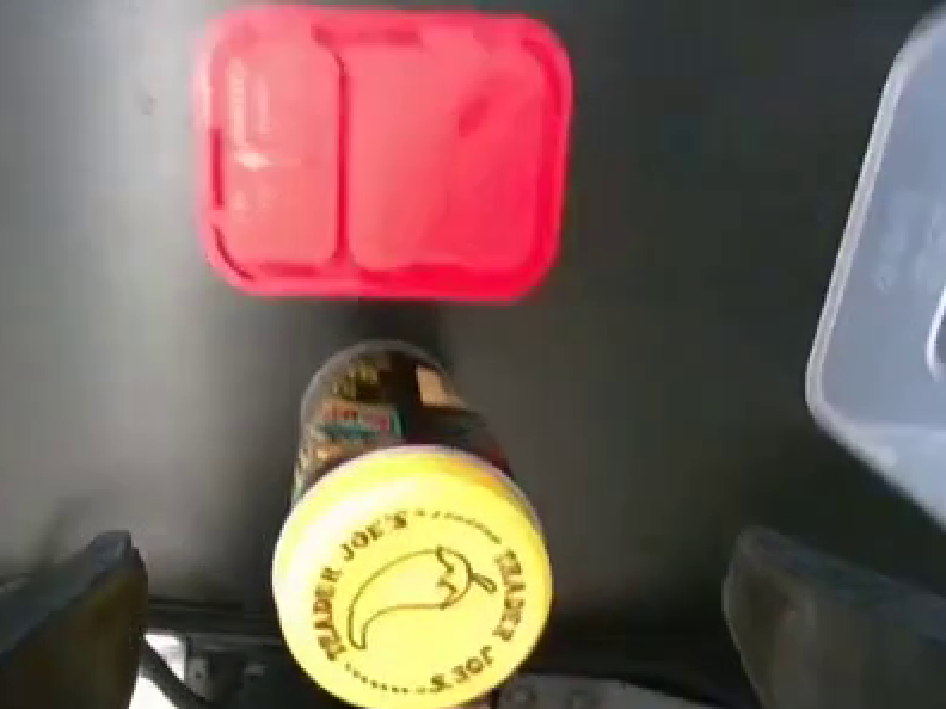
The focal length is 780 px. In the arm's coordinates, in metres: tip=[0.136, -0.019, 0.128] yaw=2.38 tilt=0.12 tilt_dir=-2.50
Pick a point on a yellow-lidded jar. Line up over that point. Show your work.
Yellow-lidded jar: at (409, 557)
Where the gripper would land: (422, 525)
Offset right in the picture ≈ -0.002 m
Offset up in the picture ≈ -0.006 m
Picture right, in the arm's axes = (cos(yaw), sin(yaw)) = (cos(2.38), sin(2.38)) = (-0.724, 0.690)
Picture up, in the arm's axes = (-sin(yaw), cos(yaw)) = (-0.690, -0.724)
Move = offset right × picture right + offset up × picture up = -0.002 × (-0.724, 0.690) + (-0.006) × (-0.690, -0.724) = (0.006, 0.003) m
New position = tip + move = (0.136, -0.019) + (0.006, 0.003) = (0.142, -0.016) m
Distance to move = √(0.006² + 0.003²) = 0.007 m
Lined up before moving (within 0.02 m)? 0.007 < 0.02, so yes
